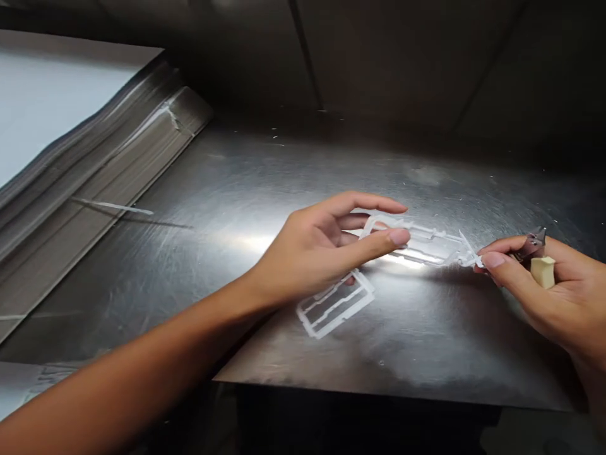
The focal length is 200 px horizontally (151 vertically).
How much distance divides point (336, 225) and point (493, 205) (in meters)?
0.269

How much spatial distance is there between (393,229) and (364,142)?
0.949 ft

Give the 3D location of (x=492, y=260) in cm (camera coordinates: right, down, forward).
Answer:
(14.9, 3.7, 12.2)

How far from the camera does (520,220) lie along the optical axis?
0.212m

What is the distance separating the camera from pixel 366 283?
0.505 ft

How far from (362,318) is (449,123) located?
0.448 metres

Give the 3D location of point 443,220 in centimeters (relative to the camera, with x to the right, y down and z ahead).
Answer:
(19.7, -1.3, 24.4)

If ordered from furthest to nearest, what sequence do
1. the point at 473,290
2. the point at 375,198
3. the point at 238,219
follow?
the point at 238,219 > the point at 473,290 > the point at 375,198

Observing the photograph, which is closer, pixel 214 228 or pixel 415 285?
pixel 415 285

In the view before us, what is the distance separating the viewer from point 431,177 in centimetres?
28.2

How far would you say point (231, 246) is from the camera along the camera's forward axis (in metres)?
0.316

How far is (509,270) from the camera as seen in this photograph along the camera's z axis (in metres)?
0.108

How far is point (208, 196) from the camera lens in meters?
0.365

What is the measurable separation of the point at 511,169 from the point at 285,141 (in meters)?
0.403

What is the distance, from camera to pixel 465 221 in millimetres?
236

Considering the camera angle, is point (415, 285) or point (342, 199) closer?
point (342, 199)

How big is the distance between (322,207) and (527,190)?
36.1cm

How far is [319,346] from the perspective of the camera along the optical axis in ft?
0.749

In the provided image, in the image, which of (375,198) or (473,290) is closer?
(375,198)

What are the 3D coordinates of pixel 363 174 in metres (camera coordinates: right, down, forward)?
(0.093, -0.114, 0.313)

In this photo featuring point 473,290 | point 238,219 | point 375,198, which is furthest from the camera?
point 238,219

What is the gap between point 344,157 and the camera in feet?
1.106

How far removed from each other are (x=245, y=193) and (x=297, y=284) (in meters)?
0.244
